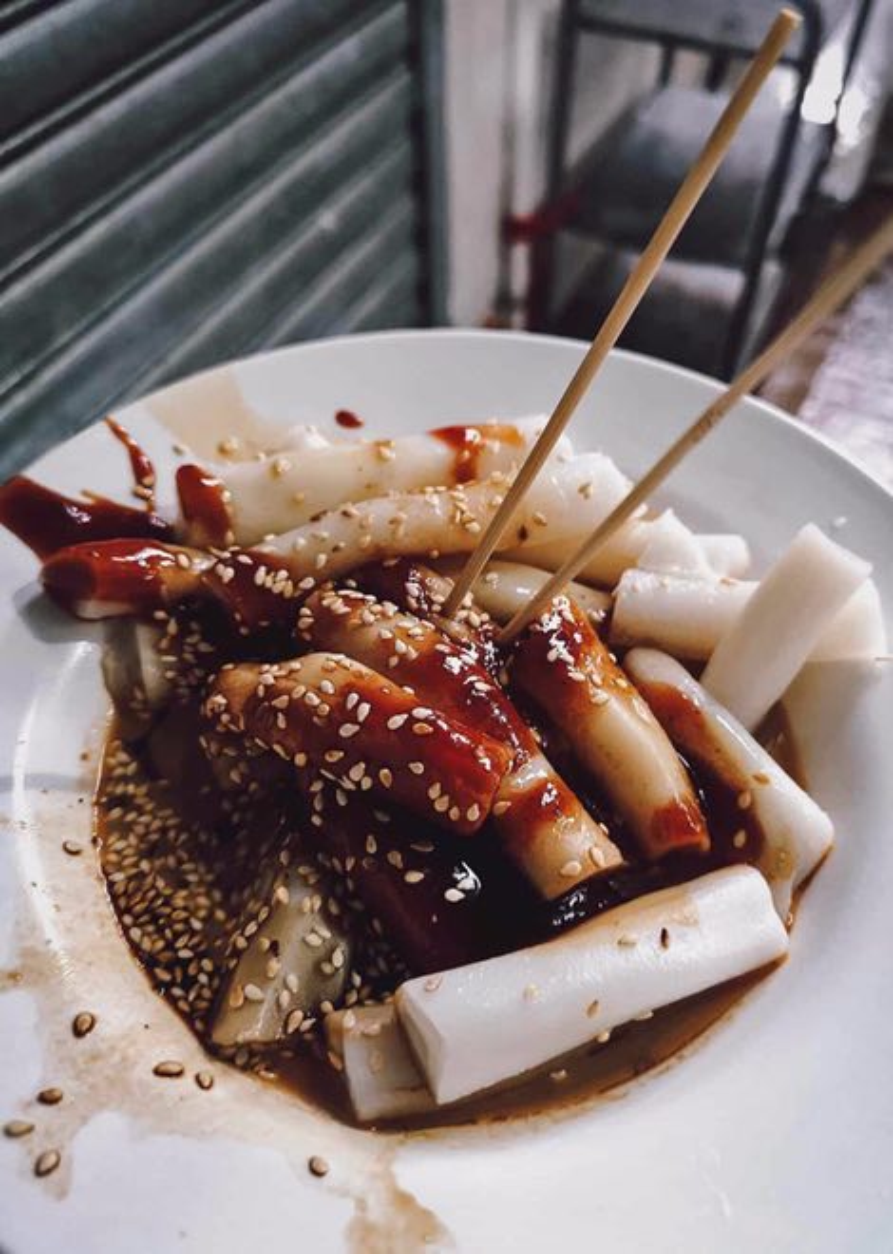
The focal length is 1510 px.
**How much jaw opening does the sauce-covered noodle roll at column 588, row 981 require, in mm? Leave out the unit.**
16

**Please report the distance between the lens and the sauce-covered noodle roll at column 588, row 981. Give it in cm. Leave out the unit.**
23.5

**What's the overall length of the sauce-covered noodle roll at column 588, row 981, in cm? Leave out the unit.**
6.0

